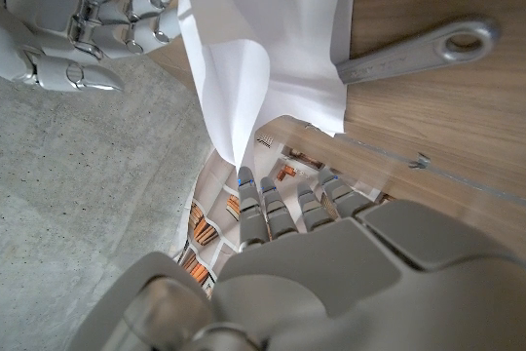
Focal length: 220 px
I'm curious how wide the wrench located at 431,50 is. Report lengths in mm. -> 20 millimeters
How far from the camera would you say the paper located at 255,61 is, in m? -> 0.129 meters
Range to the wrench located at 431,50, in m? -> 0.120 meters
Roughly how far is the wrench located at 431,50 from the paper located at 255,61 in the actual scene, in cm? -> 9.7 centimeters
